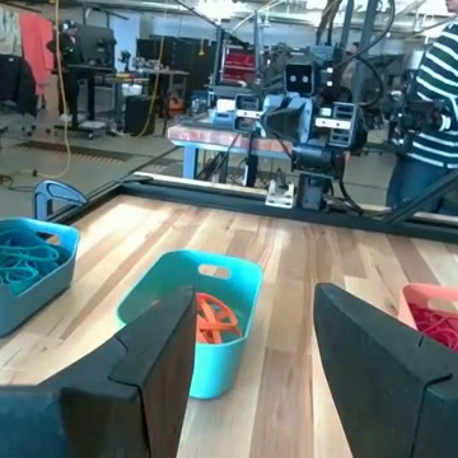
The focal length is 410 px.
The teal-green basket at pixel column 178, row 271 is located 0.328 m from the end effector's fingertips.
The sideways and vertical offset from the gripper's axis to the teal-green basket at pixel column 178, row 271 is 0.057 m left and 0.130 m down.
